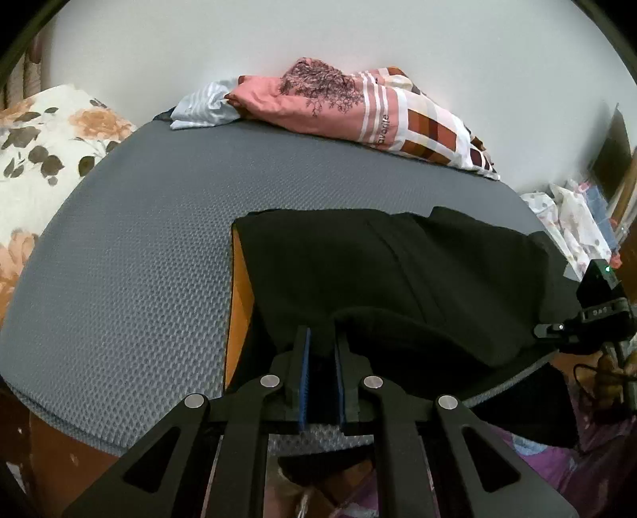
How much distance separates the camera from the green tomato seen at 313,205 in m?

Not in view.

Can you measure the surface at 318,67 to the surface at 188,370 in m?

0.575

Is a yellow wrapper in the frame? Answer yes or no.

No.

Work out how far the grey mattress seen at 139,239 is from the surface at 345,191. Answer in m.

0.265

